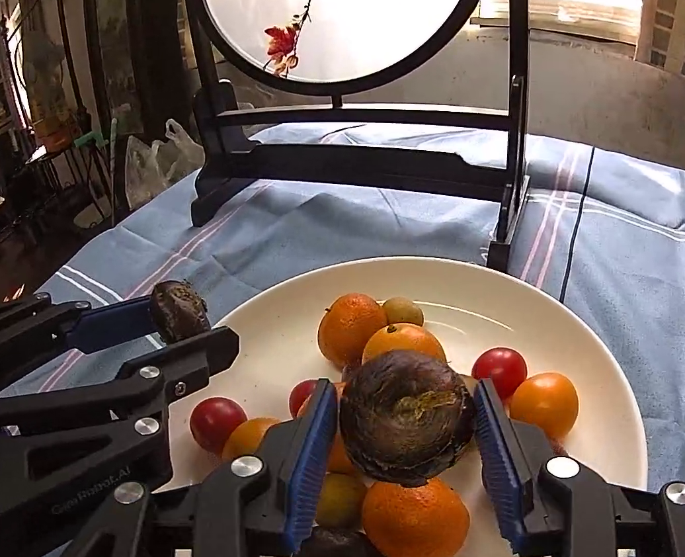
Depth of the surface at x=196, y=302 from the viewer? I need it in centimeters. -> Roughly 16.0cm from the viewpoint.
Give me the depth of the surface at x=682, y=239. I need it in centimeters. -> Roughly 29.1cm.
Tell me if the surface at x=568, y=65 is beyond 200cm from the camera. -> No
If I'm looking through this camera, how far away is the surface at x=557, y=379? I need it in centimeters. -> It's roughly 17.5cm from the lens.
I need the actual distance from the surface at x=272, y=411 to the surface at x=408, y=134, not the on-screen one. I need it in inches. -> My estimate is 17.0in.
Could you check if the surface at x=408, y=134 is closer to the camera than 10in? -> No
